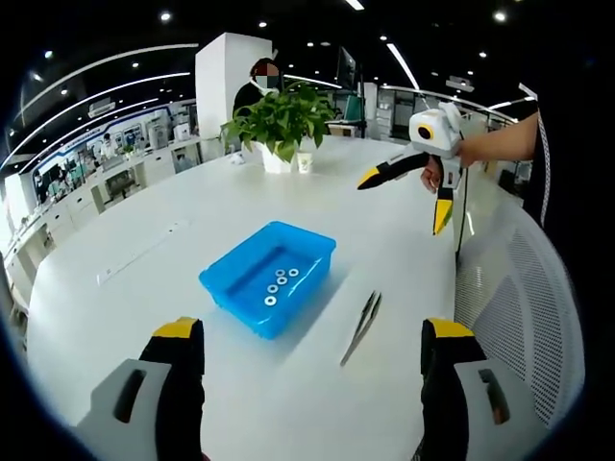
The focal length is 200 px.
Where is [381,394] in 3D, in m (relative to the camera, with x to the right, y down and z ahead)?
(0.073, 0.173, 0.154)

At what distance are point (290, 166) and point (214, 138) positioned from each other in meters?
3.12

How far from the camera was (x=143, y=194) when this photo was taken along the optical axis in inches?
25.77

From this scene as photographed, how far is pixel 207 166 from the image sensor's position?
0.90m

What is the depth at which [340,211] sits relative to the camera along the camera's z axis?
47.9 cm

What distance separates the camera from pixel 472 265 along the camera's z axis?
293 millimetres

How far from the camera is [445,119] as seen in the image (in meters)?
0.21

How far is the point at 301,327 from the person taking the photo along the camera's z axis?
0.766 feet

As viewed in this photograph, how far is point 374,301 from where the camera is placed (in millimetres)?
264

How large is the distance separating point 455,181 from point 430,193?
1.299ft

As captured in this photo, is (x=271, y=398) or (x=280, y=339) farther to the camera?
(x=280, y=339)

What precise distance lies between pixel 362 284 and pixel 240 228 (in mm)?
279

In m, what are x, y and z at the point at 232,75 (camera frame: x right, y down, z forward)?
(-1.311, -2.571, 2.428)

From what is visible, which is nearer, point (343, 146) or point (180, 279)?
point (180, 279)

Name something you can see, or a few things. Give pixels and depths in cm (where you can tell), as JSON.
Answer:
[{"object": "blue container", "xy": [271, 277], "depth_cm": 30.3}, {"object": "potted plant", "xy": [281, 125]}]

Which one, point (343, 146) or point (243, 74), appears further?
point (243, 74)

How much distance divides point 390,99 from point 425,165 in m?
5.96

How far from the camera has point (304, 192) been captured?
22.77 inches
